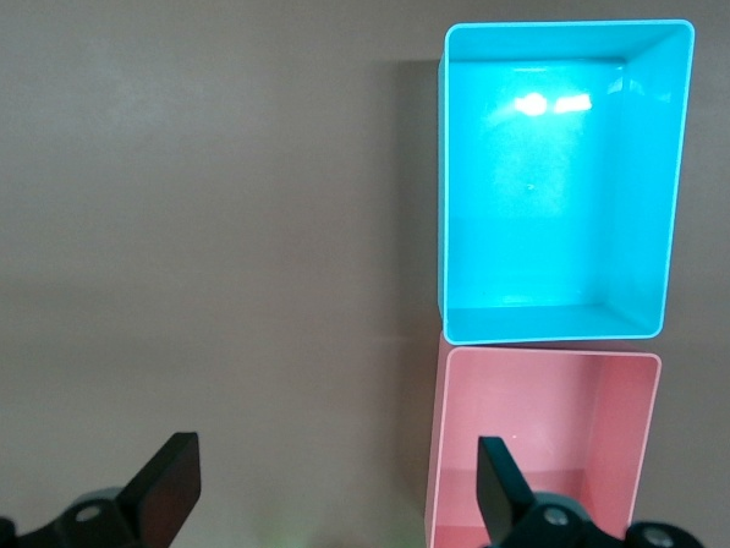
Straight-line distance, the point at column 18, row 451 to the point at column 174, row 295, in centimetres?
Just about 29.7 centimetres.
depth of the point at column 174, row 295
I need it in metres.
That's 0.556 metres.
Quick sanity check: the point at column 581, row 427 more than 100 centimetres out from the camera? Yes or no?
no
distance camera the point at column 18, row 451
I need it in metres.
Around 0.601 metres.
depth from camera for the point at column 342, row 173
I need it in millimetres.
The camera is 527 millimetres from the point at column 342, row 173.
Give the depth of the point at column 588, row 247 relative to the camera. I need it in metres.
It's about 0.546 metres away.
